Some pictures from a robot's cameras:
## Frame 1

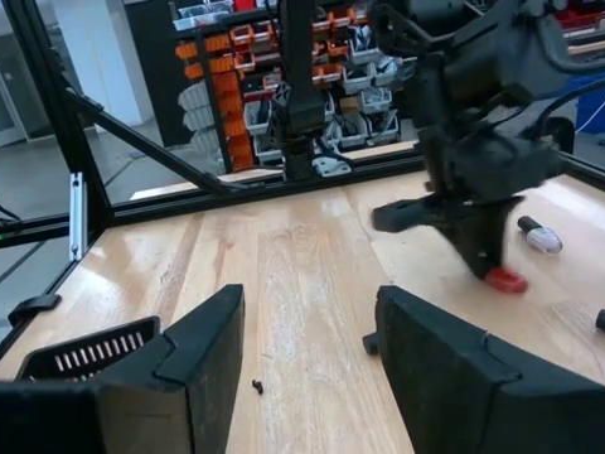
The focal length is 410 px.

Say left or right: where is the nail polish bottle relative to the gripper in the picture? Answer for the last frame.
right
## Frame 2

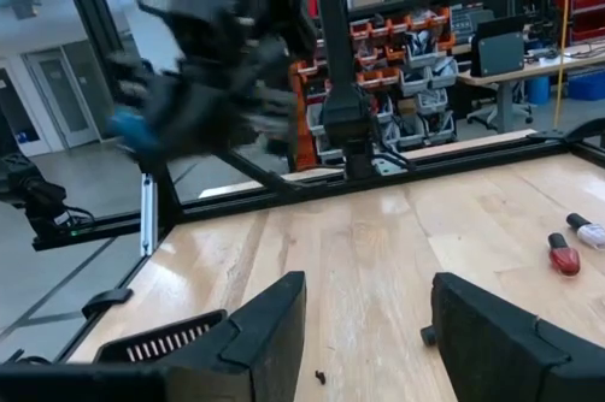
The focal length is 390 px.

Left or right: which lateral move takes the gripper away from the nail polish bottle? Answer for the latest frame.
left
